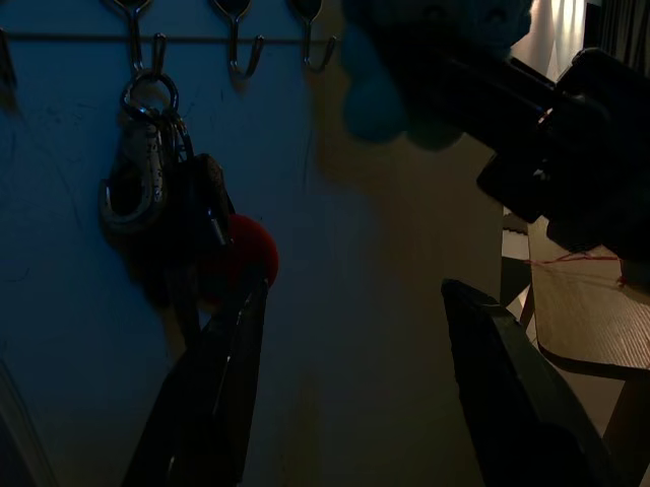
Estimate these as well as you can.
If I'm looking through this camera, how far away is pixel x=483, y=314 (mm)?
Roughly 87 millimeters.
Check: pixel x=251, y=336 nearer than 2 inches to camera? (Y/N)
N.
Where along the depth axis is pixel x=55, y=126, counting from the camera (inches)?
Roughly 5.1 inches.
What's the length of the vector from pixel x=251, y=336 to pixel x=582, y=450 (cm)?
Roughly 6.3 centimeters.
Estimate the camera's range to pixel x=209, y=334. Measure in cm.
Roughly 8.2 centimeters.
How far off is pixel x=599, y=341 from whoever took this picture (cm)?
Roughly 41.7 centimeters.
